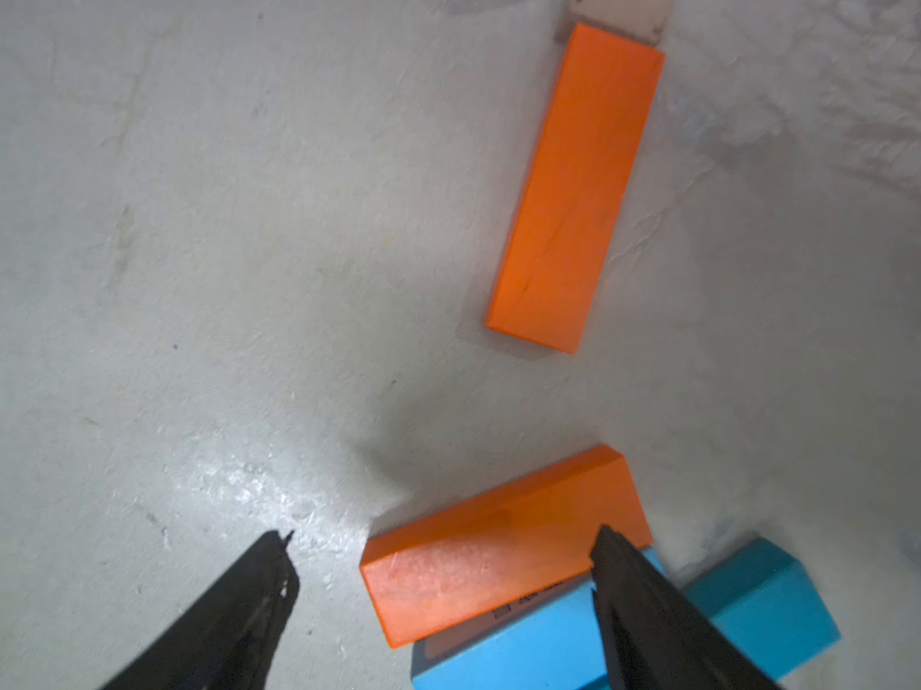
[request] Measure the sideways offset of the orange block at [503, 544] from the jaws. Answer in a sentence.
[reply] The sideways correction needed to align the end effector with the orange block at [503, 544] is 19 millimetres to the right.
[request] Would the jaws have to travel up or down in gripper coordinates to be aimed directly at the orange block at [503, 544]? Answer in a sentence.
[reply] In the gripper's frame, the vertical direction toward the orange block at [503, 544] is down.
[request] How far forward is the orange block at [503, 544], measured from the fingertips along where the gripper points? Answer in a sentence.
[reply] For the fingertips to be even with the orange block at [503, 544], the arm must advance 22 millimetres.
